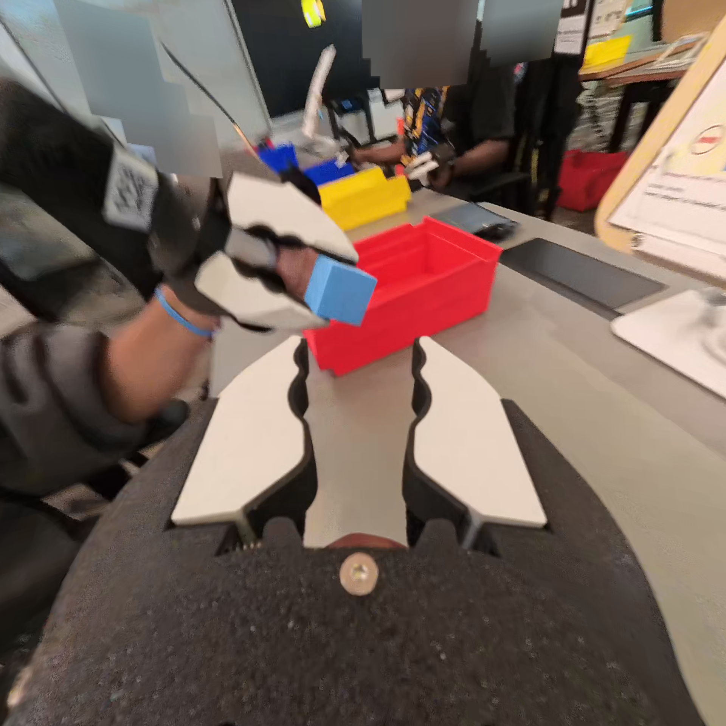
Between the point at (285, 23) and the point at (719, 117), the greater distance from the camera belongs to the point at (285, 23).
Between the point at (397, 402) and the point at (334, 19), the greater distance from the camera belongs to the point at (334, 19).
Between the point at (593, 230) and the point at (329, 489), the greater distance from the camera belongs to the point at (593, 230).
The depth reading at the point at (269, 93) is 299 cm.
